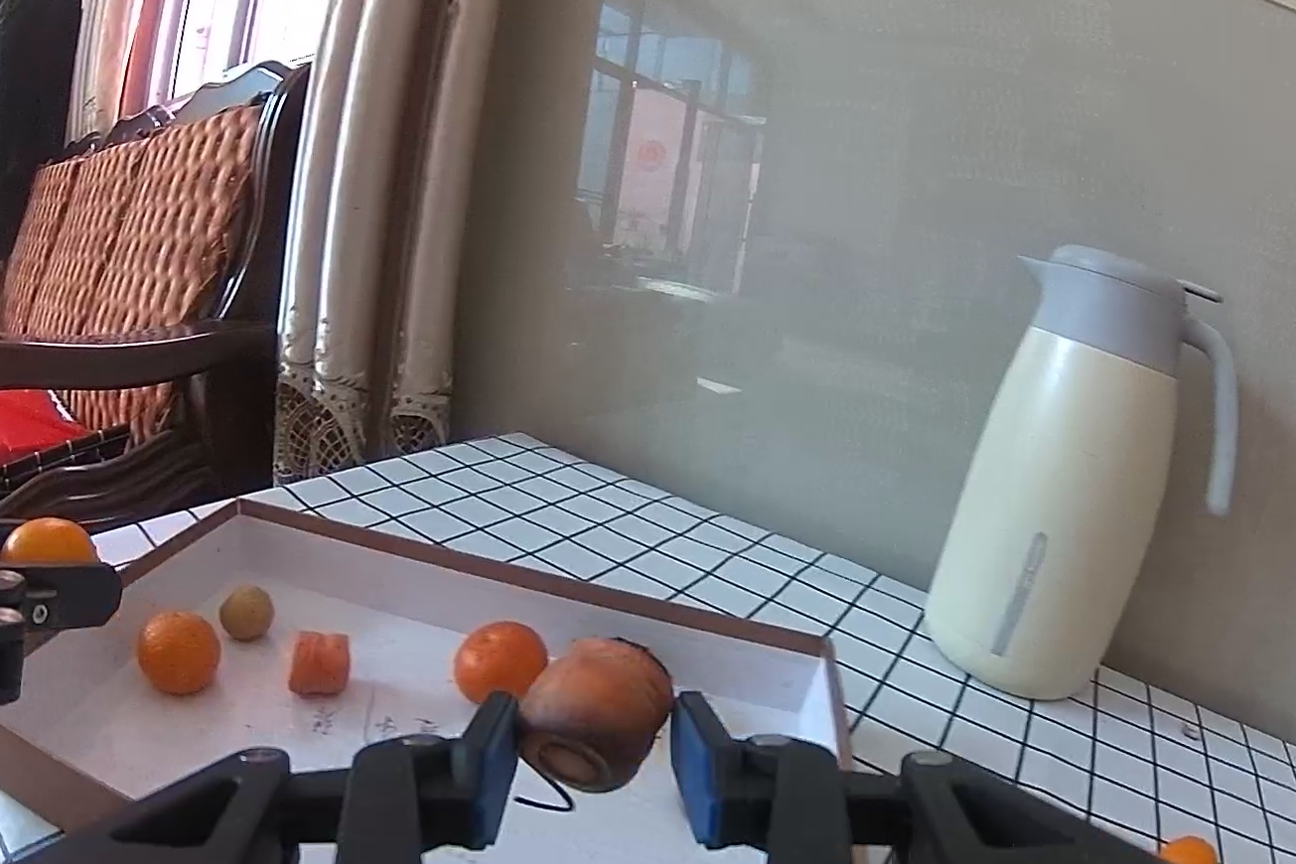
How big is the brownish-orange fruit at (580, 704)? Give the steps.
Physical size ~ 2.5 cm
Endpoints: (535, 682), (654, 741)
Size in pixels = sqrt((654 - 535)**2 + (741 - 682)**2) = 133 px
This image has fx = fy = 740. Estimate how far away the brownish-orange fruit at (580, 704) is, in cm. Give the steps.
Distance = focal length * physical size / size in pixels = 740 * 2.5 / 133 = 13.9 cm
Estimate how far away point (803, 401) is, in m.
0.588
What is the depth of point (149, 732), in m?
0.271
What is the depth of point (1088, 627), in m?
0.379
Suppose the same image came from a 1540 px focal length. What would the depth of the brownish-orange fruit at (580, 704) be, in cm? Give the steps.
Distance = focal length * physical size / size in pixels = 1540 * 2.5 / 133 = 28.9 cm
